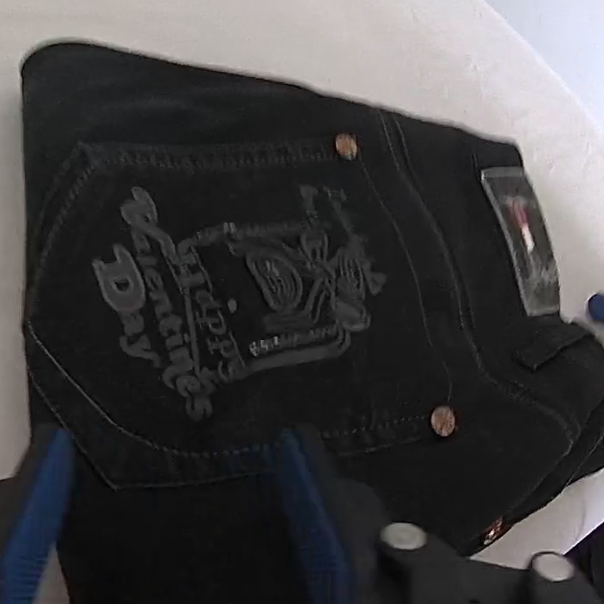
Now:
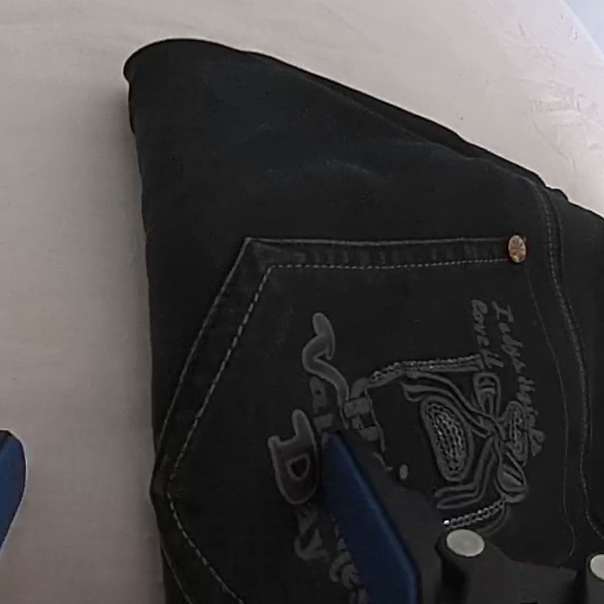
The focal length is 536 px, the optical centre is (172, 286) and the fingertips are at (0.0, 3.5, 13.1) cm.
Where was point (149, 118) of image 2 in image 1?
[26, 91]
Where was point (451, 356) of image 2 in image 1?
[277, 221]
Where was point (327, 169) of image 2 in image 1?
[153, 103]
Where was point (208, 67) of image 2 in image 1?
[77, 58]
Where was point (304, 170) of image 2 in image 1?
[141, 109]
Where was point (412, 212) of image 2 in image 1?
[230, 125]
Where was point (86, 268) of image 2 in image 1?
out of view
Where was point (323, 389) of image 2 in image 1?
[146, 239]
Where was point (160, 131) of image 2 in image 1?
[30, 95]
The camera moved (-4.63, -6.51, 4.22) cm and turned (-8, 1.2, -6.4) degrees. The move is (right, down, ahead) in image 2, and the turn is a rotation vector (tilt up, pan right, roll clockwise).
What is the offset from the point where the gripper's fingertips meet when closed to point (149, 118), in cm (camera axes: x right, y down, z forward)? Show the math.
Same point in image 1: (26, 91)
Lens distortion: too large to triangulate
Depth ≈ 15.1 cm
Right of the camera ≈ -0.7 cm
Down from the camera ≈ -4.9 cm
From the fingertips = (right, down, depth) - fingertips = (-0.7, -4.9, 15.1) - (0.0, 3.5, 13.1) = (-0.7, -8.4, 2.0) cm
Between the fingers? no
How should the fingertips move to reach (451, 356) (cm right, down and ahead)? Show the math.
Same point in image 1: (277, 221)
Lens distortion: large, but it has little effect on this depth
With the camera's turn undone = (277, 221) rotated by (8, -1.2, 6.4) degrees = (279, 156)
Parallax in y = 156 - 356 = -200 px
Pixels from centre = 156 - 286 = -130 px
Depth = (focal length × move down - pixels from centre × move ahead) / parallax = (536 × (-6.51) - (-130) × 4.22) / (-200) = (-3489.36 - (-548.6)) / (-200) = -2940.76 / (-200) = 14.7 cm
Right of the camera ≈ 8.5 cm
Down from the camera ≈ 2.1 cm
From the fingertips = (right, down, depth) - fingertips = (8.5, 2.1, 14.7) - (0.0, 3.5, 13.1) = (8.5, -1.4, 1.6) cm
Between the fingers? no
